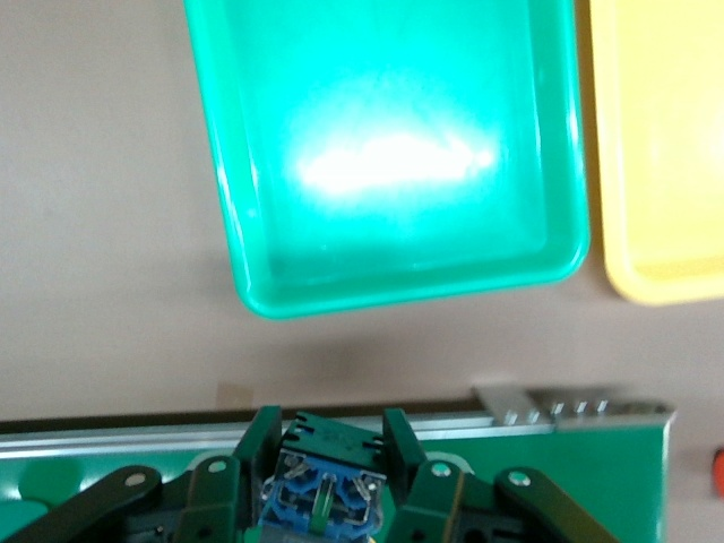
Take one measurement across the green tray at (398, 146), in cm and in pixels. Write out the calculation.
Physical size ≈ 25.1 cm
Edges: (214, 160), (581, 136)
Apparent size = √((581 - 214)² + (160 - 136)²) = 368 px
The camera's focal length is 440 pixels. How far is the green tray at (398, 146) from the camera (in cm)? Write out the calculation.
Depth = focal length · physical size / apparent size = 440 · 25.1 / 368 = 30.0 cm
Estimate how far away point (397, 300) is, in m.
0.313
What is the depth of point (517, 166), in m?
0.321
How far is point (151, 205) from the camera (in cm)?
32.9
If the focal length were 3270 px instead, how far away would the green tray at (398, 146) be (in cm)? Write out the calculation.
Depth = focal length · physical size / apparent size = 3270 · 25.1 / 368 = 223.0 cm
